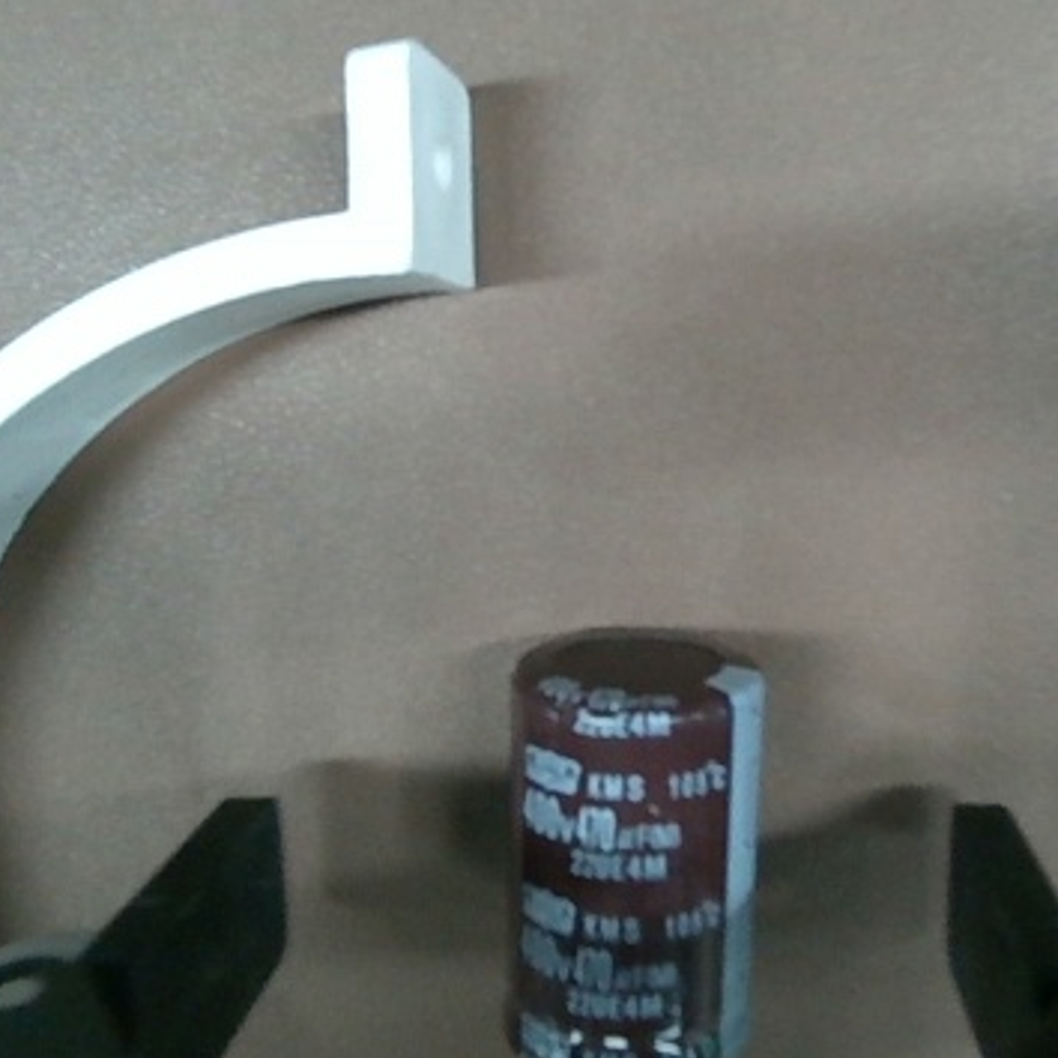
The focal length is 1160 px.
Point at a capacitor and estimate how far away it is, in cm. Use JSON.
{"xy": [635, 724], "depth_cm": 12.6}
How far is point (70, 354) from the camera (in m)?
0.13
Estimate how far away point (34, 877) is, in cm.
16.1
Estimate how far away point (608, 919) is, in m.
0.13
